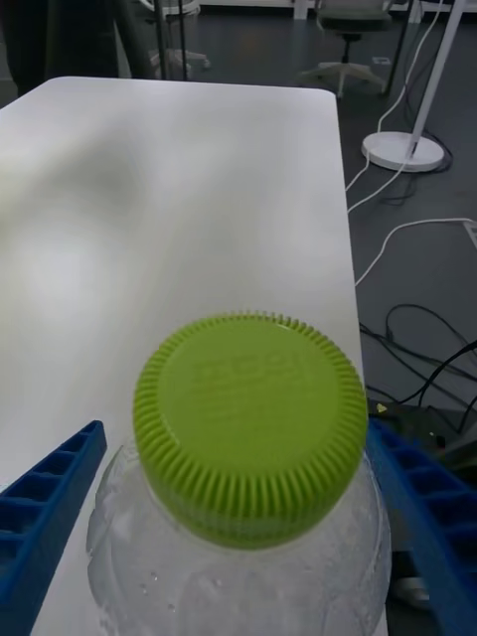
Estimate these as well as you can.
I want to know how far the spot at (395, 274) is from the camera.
151.3 centimeters
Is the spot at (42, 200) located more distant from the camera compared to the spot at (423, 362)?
No
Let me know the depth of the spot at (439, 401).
112.2 centimeters
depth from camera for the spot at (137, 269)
38.6 centimeters
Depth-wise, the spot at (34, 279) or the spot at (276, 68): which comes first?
The spot at (34, 279)
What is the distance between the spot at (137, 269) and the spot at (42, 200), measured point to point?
19.5 centimeters
